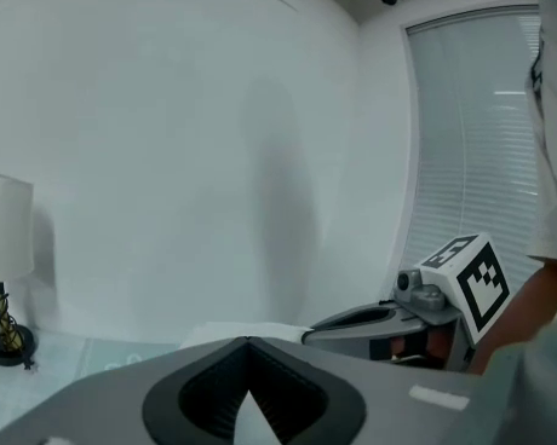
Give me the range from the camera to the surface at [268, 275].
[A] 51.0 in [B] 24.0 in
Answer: B
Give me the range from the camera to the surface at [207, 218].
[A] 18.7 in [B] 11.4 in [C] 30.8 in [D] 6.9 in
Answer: A
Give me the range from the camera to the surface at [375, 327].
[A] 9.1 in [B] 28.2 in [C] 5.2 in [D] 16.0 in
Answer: C
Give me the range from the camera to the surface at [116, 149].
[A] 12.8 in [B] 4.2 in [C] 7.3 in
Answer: A
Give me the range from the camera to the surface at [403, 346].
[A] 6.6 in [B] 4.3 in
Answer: B
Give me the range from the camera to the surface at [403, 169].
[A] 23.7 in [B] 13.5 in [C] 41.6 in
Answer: A
